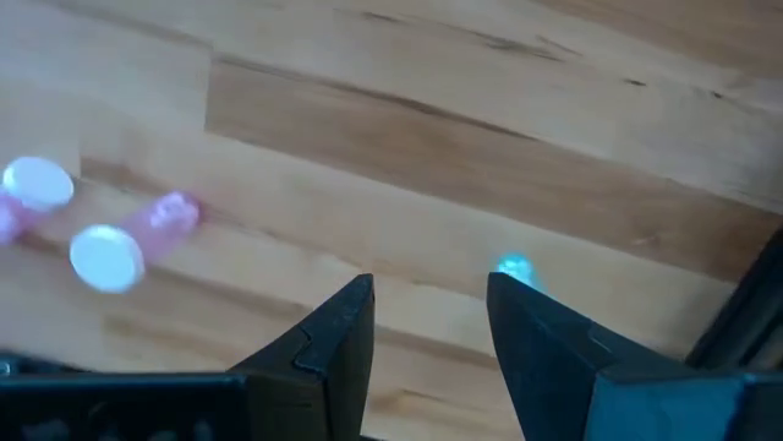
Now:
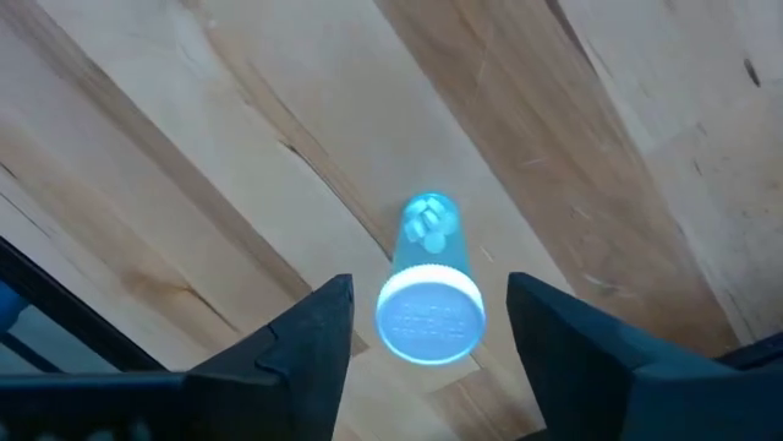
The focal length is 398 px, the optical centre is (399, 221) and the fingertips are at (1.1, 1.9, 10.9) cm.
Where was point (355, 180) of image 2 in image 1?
[460, 277]
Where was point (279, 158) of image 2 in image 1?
[415, 292]
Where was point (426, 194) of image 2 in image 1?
[502, 260]
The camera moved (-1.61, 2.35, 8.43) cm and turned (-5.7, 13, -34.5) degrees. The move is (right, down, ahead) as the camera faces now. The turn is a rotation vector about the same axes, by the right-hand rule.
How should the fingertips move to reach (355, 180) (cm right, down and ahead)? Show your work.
Same point in image 1: (460, 277)
Lens distortion: small
With the camera's turn undone = (460, 277) rotated by (5.7, -13, 34.5) degrees = (344, 237)
Parallax in y = 237 - 180 = 57 px
Pixels from centre = 237 - 221 = 16 px
Depth = (focal length × move down - pixels from centre × move ahead) / parallax = (398 × 2.35 - 16 × 8.43) / 57 = (935.3 - 134.88) / 57 = 800.42 / 57 = 14.0 cm
Right of the camera = (x - centre x) × depth / focal length = (355 - 399) × 14.0 / 398 = -1.5 cm
Down from the camera = (y - centre y) × depth / focal length = (180 - 221) × 14.0 / 398 = -1.4 cm
Offset = (right, down, depth) - fingertips = (-1.5, -1.4, 14.0) - (1.1, 1.9, 10.9) = (-2.6, -3.3, 3.1) cm
Between the fingers? no
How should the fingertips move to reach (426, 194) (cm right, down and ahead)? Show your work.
Same point in image 1: (502, 260)
Lens distortion: small
With the camera's turn undone = (502, 260) rotated by (5.7, -13, 34.5) degrees = (387, 246)
Parallax in y = 246 - 194 = 52 px
Pixels from centre = 246 - 221 = 25 px
Depth = (focal length × move down - pixels from centre × move ahead) / parallax = (398 × 2.35 - 25 × 8.43) / 52 = (935.3 - 210.75) / 52 = 724.55 / 52 = 13.9 cm
Right of the camera = (x - centre x) × depth / focal length = (426 - 399) × 13.9 / 398 = 0.9 cm
Down from the camera = (y - centre y) × depth / focal length = (194 - 221) × 13.9 / 398 = -0.9 cm
Offset = (right, down, depth) - fingertips = (0.9, -0.9, 13.9) - (1.1, 1.9, 10.9) = (-0.2, -2.8, 3.0) cm
Between the fingers? no
